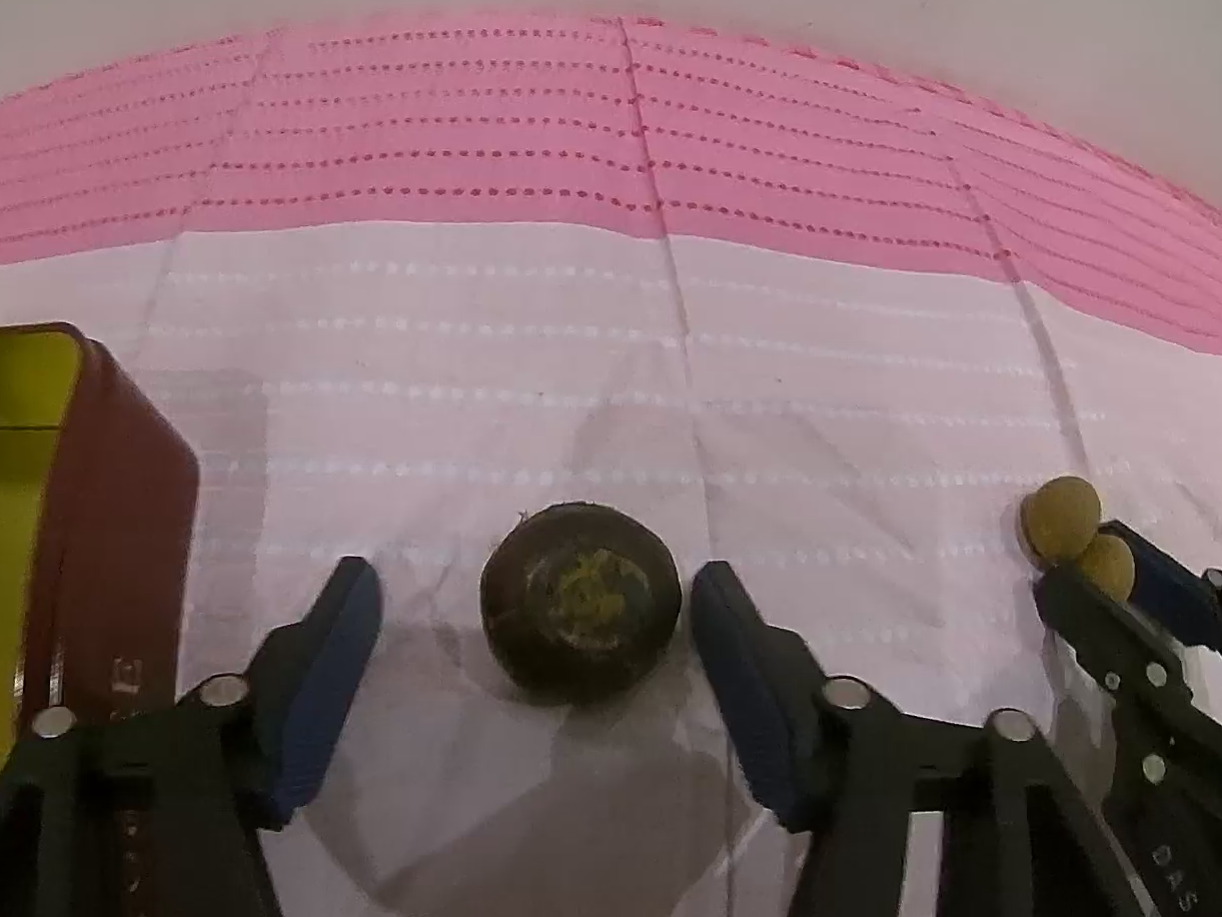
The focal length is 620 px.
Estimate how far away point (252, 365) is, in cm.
15.0
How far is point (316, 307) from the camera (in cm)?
15.9
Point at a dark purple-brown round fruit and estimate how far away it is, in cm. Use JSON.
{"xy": [582, 588], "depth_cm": 10.5}
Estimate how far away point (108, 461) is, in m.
0.096
